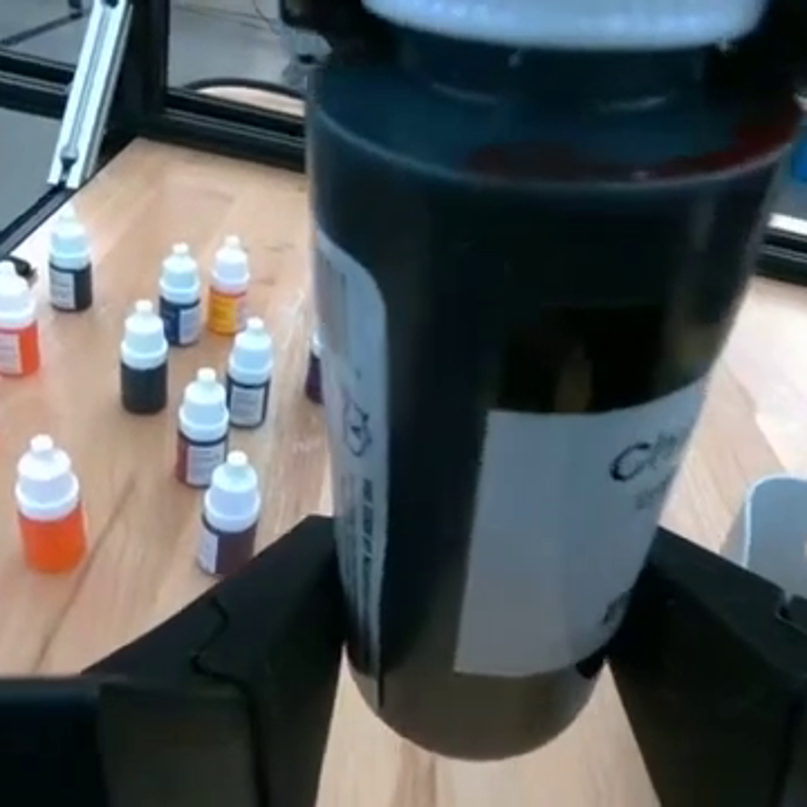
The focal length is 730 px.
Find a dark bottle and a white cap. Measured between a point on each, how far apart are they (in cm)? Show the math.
Dark bottle: at (543, 180), depth ≈ 4.7 cm
White cap: at (45, 489), depth ≈ 21.8 cm
Offset in the image plane ≈ 12.3 cm
Depth offset = 21.8 − 4.7 = 17.1 cm
Total distance = √(offset in the image plane² + depth offset²) = √(12.3² + 17.1²) = 21.1 cm
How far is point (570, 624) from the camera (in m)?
0.076
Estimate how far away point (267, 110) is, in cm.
59.7
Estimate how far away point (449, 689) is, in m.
0.083
